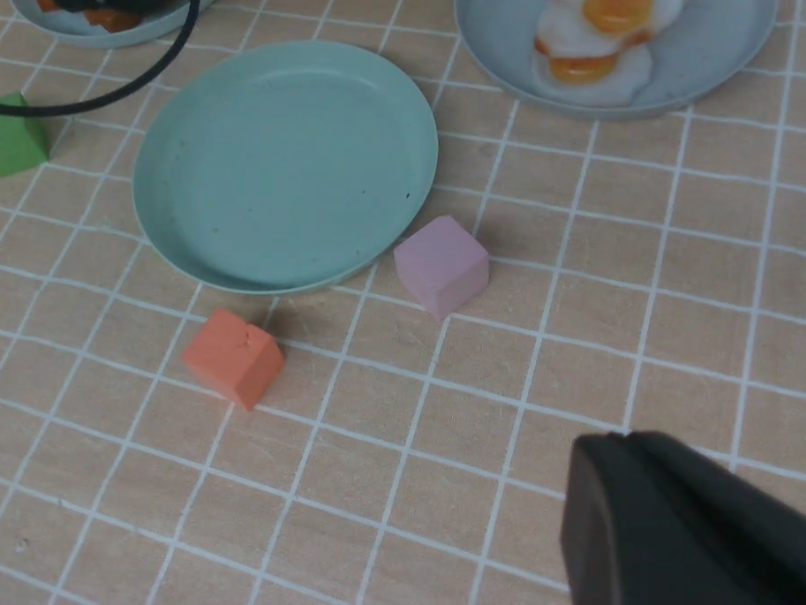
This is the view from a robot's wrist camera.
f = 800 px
(1) Is the light-blue plate at (x=285, y=166) small enough across to fit a 11 cm opening?
Solution: No.
(2) The light-blue plate at (x=285, y=166) is how far from the camera in cm?
Solution: 50.0 cm.
